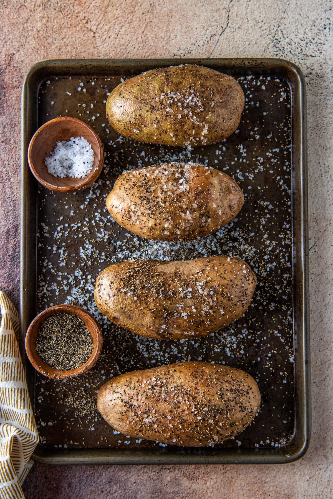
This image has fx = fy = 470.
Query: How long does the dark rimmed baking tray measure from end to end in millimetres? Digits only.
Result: 340
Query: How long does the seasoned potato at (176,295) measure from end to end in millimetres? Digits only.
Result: 123
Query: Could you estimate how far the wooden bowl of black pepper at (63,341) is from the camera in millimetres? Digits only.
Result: 385
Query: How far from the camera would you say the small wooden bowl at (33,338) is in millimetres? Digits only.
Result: 381
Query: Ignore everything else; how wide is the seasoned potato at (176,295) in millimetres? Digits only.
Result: 59
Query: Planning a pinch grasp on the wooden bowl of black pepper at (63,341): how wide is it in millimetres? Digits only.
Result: 62
